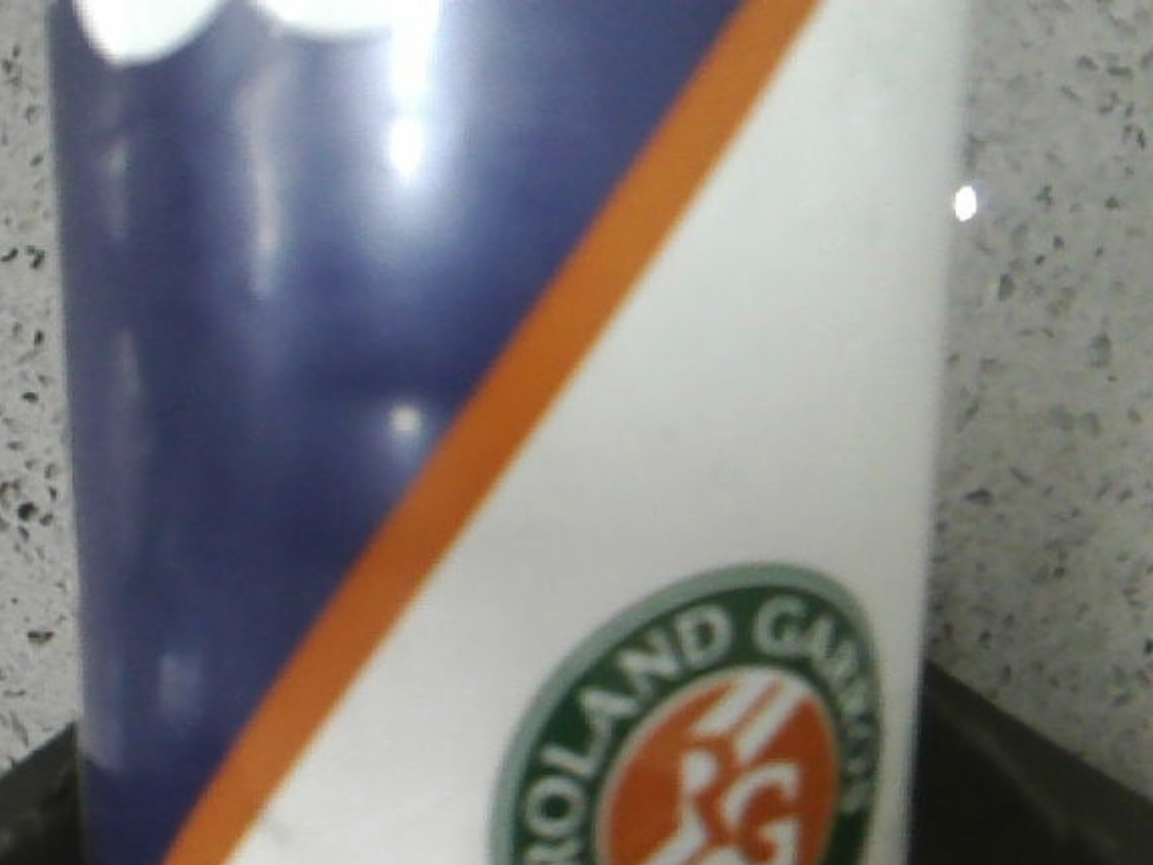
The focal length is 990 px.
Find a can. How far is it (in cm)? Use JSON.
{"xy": [506, 326], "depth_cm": 5.9}
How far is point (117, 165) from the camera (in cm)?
6.3
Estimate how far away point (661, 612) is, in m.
0.06
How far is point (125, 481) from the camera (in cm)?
6.7
